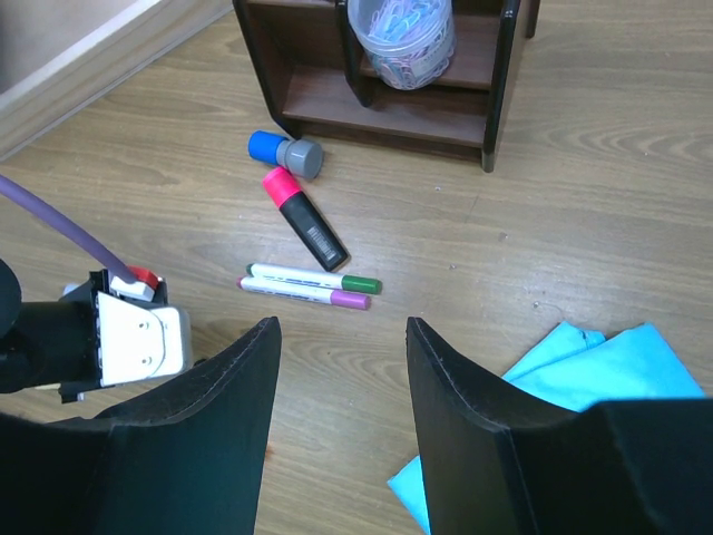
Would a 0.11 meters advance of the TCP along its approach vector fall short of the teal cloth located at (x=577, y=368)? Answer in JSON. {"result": false}
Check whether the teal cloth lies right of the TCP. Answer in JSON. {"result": true}
